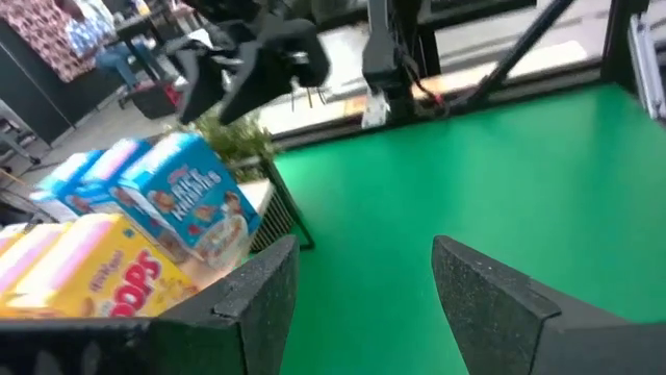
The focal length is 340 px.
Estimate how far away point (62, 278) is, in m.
0.21
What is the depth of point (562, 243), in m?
0.40
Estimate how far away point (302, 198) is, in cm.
62.0
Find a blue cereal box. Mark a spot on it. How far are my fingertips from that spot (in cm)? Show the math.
Where the fingertips would meet: at (367, 249), depth: about 11.0 cm
Blue cereal box: at (179, 182), depth: about 29.2 cm
Forward = object depth - fingertip depth = 29.2 - 11.0 = 18.2 cm
Right of the fingertips: about -14.6 cm
Down from the fingertips: about -2.6 cm
Total distance = sqrt(forward^2 + right^2 + down^2) = sqrt(18.2^2 + (-14.6)^2 + (-2.6)^2) = 23.5 cm
